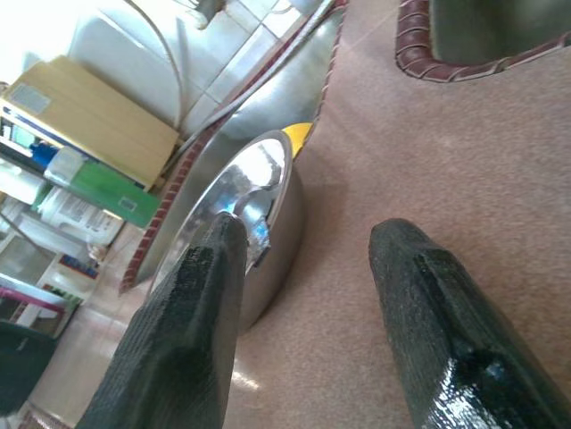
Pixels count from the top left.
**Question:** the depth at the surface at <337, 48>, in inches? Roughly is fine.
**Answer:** 11 in.

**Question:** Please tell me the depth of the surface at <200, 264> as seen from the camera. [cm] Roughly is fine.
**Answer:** 7 cm.

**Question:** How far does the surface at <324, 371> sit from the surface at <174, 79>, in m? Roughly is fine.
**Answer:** 0.66 m.

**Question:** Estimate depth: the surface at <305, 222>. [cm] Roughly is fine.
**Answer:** 17 cm.

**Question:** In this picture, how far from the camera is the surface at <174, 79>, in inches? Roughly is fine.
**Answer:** 26 in.

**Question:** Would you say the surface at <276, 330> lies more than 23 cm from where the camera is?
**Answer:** No.

